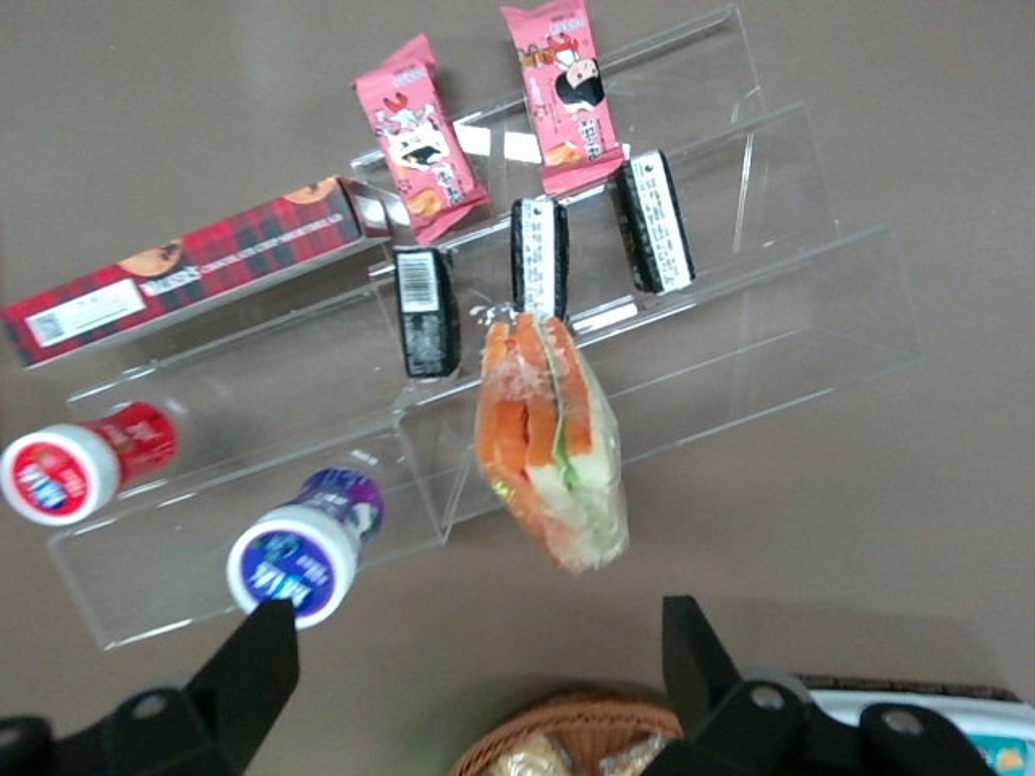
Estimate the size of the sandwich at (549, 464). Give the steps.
Physical span: about 13.5 cm
Endpoints: (535, 316), (559, 567)
Apparent span = sqrt((559 - 535)^2 + (567 - 316)^2) = 252 px
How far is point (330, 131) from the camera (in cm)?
46.8
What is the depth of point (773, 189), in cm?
46.6
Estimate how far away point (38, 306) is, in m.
0.385
